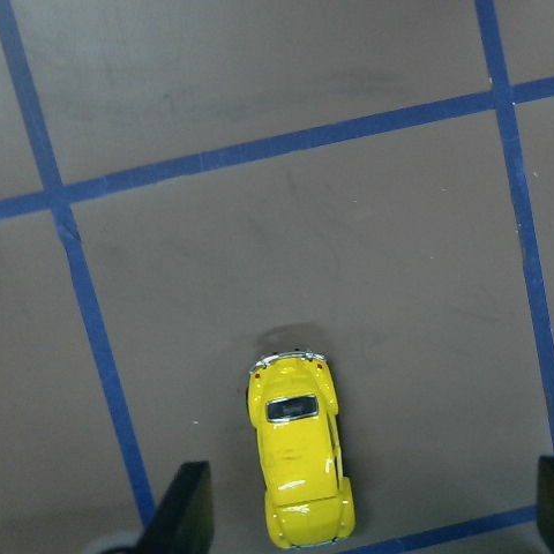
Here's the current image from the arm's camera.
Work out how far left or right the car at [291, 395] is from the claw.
Left by 3.2 centimeters.
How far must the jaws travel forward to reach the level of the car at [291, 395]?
10.9 centimeters.
